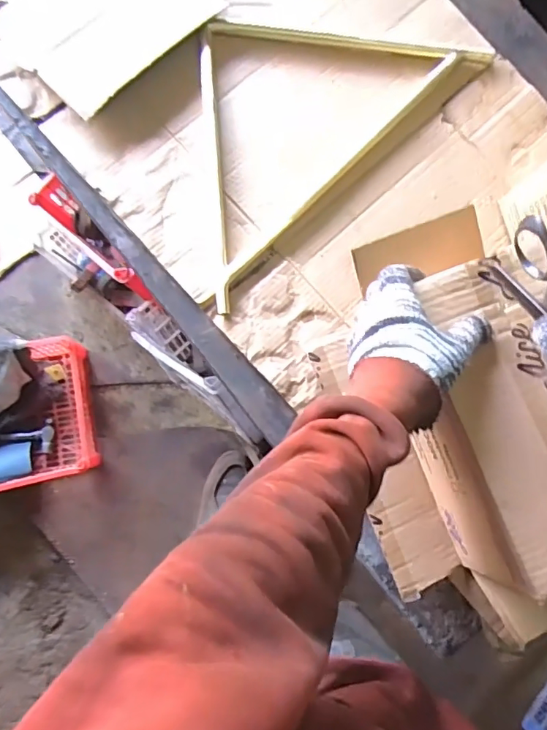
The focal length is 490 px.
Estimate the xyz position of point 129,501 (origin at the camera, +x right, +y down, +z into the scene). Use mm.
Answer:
(-364, 345, 1246)

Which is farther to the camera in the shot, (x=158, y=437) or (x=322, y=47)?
(x=158, y=437)

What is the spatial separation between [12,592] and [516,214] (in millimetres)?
1284

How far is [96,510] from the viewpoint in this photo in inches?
47.46

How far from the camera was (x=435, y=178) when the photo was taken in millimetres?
613

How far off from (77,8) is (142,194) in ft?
0.748

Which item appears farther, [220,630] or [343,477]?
[343,477]

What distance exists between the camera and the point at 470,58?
2.001 ft

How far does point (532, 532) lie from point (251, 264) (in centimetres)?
39.9

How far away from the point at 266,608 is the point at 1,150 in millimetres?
1278

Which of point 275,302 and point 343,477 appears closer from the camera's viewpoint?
point 343,477

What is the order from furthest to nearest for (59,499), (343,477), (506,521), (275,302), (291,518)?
(59,499), (275,302), (506,521), (343,477), (291,518)

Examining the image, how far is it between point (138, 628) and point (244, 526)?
3.20 inches

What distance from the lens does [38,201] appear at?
2.923 ft

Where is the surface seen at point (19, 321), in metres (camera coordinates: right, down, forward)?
(-0.627, -0.107, 1.214)

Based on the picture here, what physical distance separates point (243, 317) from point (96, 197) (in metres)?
0.219

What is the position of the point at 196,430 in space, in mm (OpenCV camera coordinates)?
(-191, 162, 1216)

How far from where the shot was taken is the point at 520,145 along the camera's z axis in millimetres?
624

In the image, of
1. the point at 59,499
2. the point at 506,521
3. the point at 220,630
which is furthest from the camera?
the point at 59,499

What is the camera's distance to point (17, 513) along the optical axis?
1.131 metres

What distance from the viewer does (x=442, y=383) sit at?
0.410 m

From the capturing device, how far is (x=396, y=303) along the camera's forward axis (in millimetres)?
430

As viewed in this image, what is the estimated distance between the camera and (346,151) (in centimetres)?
60.3
